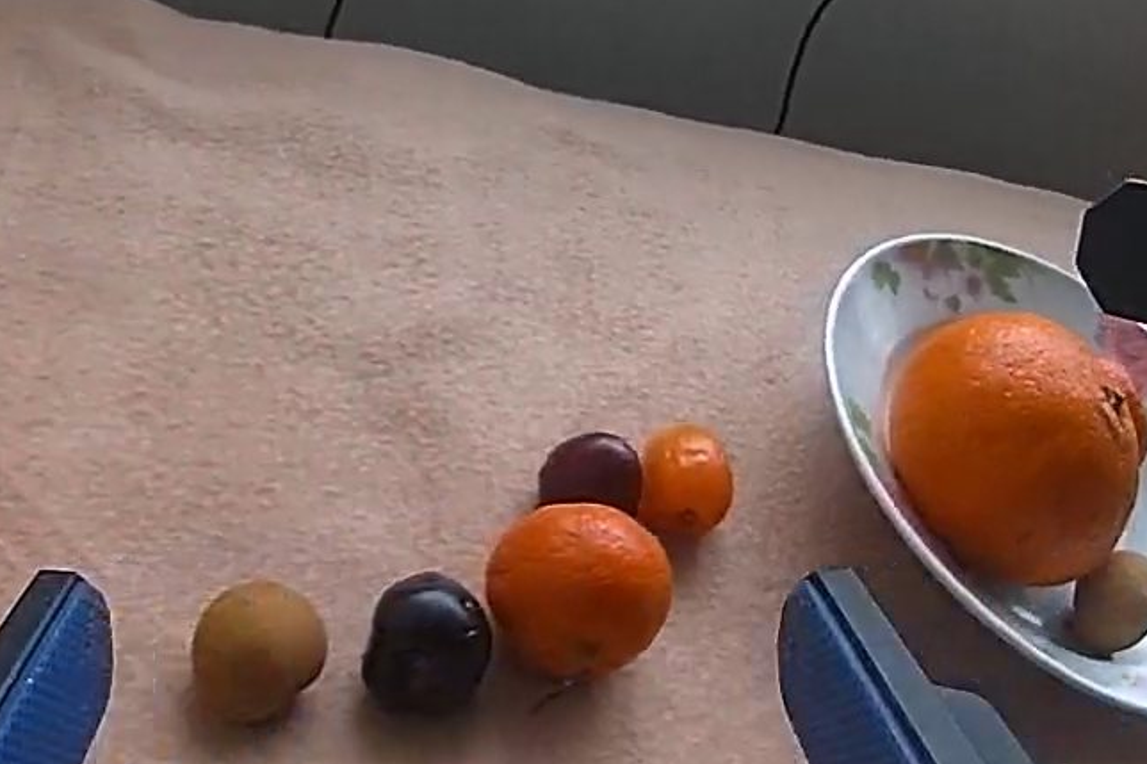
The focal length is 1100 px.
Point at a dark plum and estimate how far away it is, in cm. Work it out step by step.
Position in the image: (428, 640)
Edge pixels: (369, 633), (492, 662)
Size in the image = √((492 - 369)² + (662 - 633)²) = 126 px
Actual size ≈ 2.4 cm
Distance from the camera = focal length · actual size / size in the image = 1100 · 2.4 / 126 = 21.0 cm
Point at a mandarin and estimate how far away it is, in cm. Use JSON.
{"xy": [579, 586], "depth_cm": 20.2}
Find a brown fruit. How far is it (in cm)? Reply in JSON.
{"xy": [259, 649], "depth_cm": 18.7}
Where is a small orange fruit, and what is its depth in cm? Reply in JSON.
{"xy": [683, 476], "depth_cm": 24.6}
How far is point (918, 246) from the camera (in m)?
0.321
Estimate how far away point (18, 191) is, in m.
0.280
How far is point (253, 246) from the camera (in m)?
0.288
